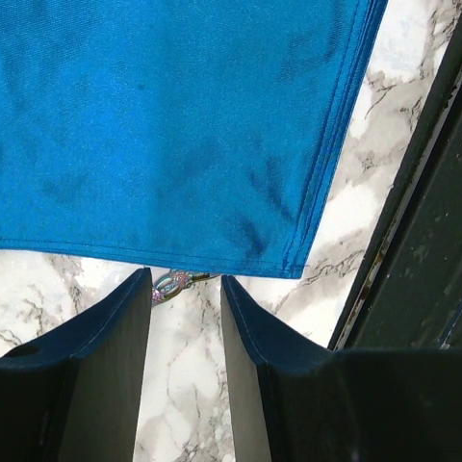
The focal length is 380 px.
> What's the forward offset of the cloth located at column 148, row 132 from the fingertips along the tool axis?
I'd say 8.5 centimeters.
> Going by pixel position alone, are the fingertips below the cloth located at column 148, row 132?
Yes.
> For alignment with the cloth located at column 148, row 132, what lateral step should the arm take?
Something like 2.0 centimeters left.
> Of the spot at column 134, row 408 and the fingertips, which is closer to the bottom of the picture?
The spot at column 134, row 408 is closer to the bottom edge than the fingertips.
